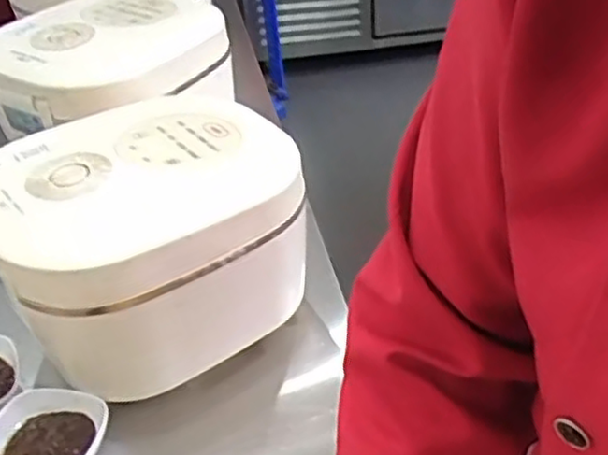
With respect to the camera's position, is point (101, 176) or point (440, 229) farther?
point (101, 176)

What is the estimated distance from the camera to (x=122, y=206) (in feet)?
1.970

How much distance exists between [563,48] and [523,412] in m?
0.245

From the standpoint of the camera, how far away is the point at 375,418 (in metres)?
0.362

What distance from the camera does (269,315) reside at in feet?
2.301

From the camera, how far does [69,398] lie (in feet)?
2.218

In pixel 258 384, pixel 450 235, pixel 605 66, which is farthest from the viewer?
pixel 258 384

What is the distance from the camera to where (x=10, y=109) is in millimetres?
856

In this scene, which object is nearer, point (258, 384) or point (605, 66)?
point (605, 66)

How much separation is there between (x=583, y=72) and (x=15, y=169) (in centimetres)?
55.3

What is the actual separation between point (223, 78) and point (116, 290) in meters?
0.426

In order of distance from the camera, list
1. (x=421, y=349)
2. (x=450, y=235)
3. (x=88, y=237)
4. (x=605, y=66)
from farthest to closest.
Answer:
1. (x=88, y=237)
2. (x=421, y=349)
3. (x=450, y=235)
4. (x=605, y=66)

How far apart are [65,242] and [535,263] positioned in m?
0.422

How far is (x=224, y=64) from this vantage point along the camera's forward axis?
3.064 feet

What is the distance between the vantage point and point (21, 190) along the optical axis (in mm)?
619

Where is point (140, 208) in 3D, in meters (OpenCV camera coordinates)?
(-0.132, -0.014, 0.597)

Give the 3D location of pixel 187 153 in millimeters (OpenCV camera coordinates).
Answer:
(-105, -66, 664)

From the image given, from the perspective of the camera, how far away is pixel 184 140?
2.251 feet

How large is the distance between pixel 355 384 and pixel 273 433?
312 mm

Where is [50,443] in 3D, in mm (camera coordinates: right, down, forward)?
(-223, 193, 640)

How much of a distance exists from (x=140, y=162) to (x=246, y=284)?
14.3 centimetres

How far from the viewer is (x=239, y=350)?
2.303ft

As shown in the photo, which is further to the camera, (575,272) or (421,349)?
(421,349)
